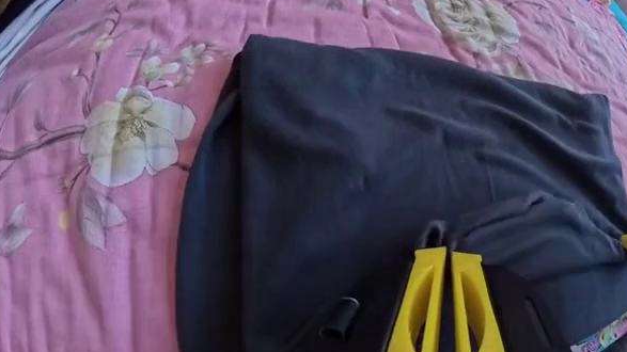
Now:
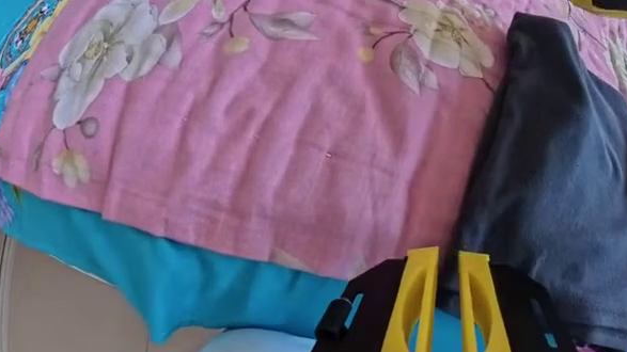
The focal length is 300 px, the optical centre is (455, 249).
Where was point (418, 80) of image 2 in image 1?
[101, 227]
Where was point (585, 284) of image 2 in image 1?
out of view
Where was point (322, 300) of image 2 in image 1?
out of view
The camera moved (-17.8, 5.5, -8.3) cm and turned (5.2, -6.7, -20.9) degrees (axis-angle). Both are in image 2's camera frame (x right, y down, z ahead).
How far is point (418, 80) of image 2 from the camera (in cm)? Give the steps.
Match in image 1: (101, 227)
Lens distortion: too large to triangulate
Depth by eye ≈ 23.1 cm
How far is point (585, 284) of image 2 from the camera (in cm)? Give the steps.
Match in image 1: out of view, so can't triangulate
Depth by eye ≈ 27.8 cm
